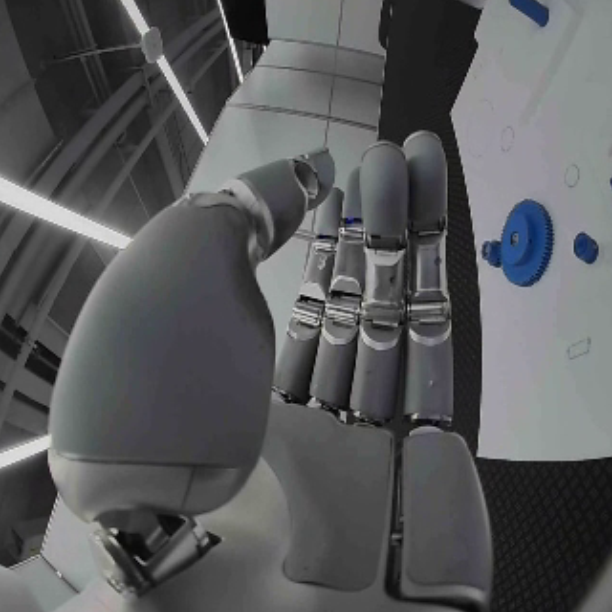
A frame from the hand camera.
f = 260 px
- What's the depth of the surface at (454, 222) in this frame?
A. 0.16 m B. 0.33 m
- B.
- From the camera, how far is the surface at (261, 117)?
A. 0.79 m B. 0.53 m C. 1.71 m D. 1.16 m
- C.
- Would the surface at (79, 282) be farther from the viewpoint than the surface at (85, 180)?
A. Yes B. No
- A.
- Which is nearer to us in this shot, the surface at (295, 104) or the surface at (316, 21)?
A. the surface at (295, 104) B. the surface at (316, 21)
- B.
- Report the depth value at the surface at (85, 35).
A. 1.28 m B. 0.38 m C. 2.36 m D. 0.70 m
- A.
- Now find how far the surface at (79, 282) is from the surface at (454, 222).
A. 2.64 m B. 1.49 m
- A.
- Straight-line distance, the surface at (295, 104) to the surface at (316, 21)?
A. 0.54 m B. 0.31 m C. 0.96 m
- A.
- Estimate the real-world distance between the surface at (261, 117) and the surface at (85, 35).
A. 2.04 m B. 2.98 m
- A.
